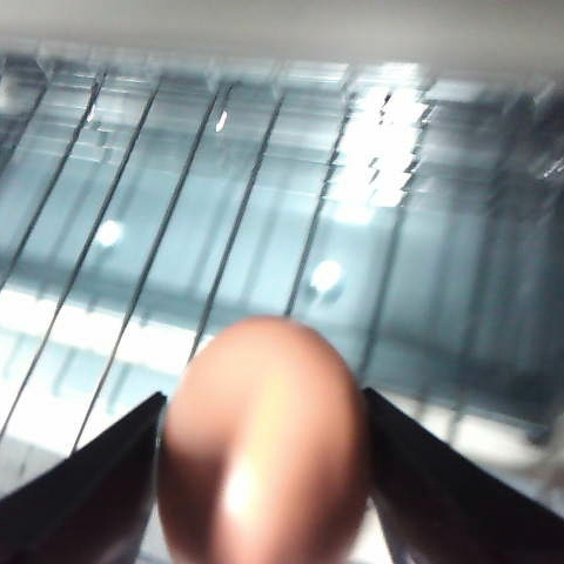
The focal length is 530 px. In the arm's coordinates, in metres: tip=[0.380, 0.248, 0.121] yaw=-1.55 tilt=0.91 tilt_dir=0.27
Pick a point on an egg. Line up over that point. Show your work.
Egg: at (264, 451)
Going straight down, the gripper lands at: (266, 407)
Error right in the image ≈ 0.008 m
Error up in the image ≈ -0.016 m
Image right, in the arm's axes = (cos(yaw), sin(yaw)) = (cos(-1.55), sin(-1.55)) = (0.021, -1.000)
Image up, in the arm's axes = (-sin(yaw), cos(yaw)) = (1.000, 0.021)
Move = error right × image right + error up × image up = 0.008 × (0.021, -1.000) + (-0.016) × (1.000, 0.021) = (-0.016, -0.008) m
Goal = tip + move = (0.380, 0.248) + (-0.016, -0.008) = (0.364, 0.240) m
Length of the move = √((-0.016)² + (-0.008)²) = 0.018 m
Already lined up (within 0.02 m)? 0.018 < 0.02, so yes
